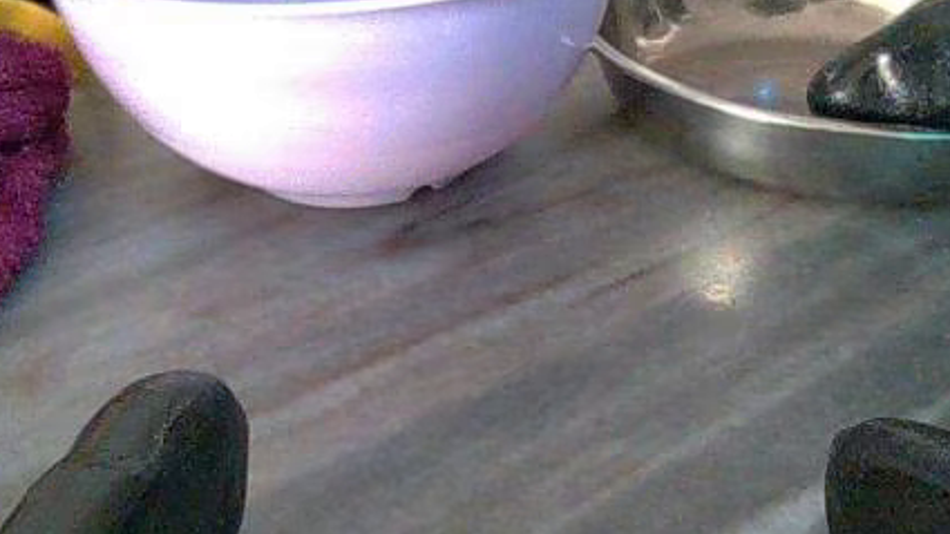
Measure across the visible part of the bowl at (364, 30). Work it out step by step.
True size ≈ 11.1 cm
Edges: (70, 30), (595, 30)
Apparent size = 595 − 70 = 525 px
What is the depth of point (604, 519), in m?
0.152
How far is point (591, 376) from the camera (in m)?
0.178
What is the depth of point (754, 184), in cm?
23.1
